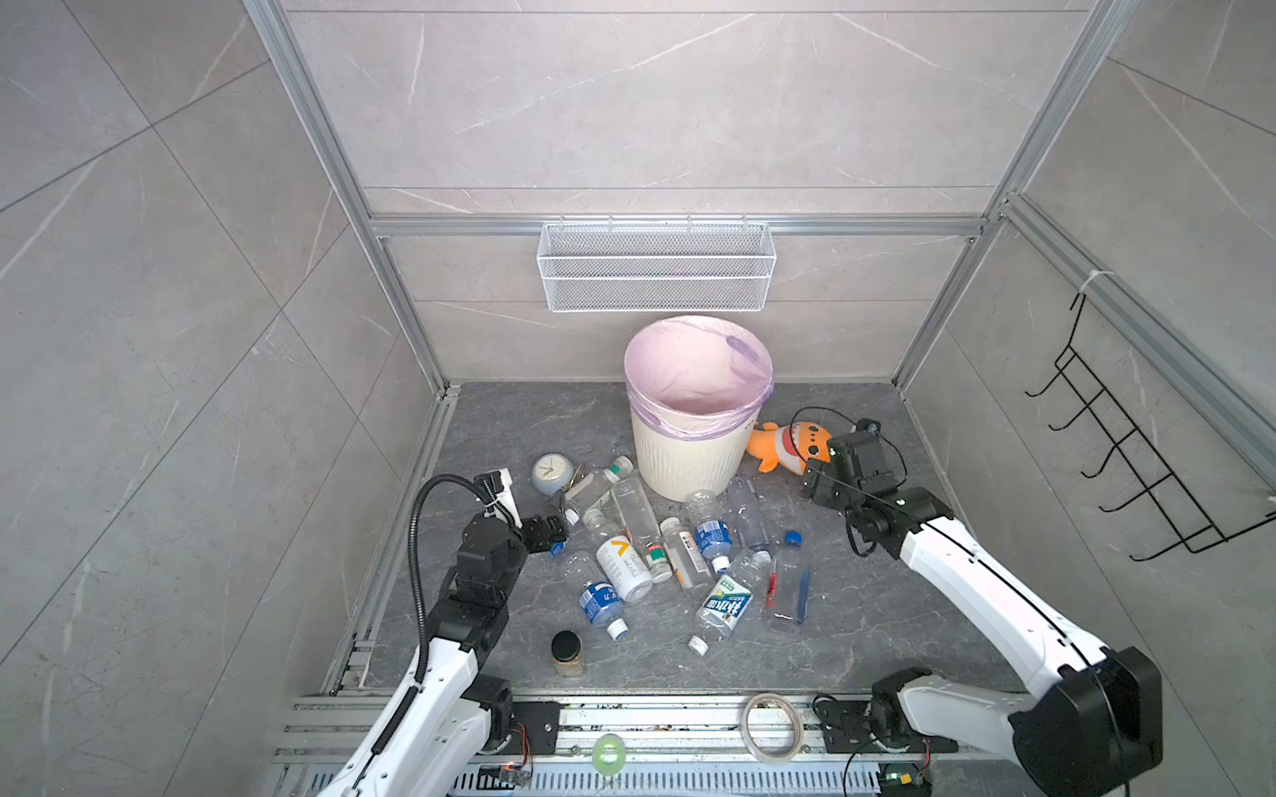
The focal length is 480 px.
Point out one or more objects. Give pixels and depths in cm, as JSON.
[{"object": "pink plastic bin liner", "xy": [690, 378], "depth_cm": 102.9}, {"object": "roll of clear tape", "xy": [765, 759], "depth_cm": 72.0}, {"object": "white wire mesh basket", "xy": [577, 274], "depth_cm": 95.2}, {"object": "green tape roll", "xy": [609, 752], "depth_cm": 73.8}, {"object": "cream ribbed waste bin", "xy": [670, 465], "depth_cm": 90.0}, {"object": "brown jar black lid", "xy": [565, 646], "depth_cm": 73.8}]
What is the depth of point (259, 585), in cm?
71.4
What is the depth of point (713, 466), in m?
0.900
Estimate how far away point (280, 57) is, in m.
0.713
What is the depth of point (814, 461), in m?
0.769
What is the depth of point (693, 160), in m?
0.849
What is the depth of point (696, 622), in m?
0.845
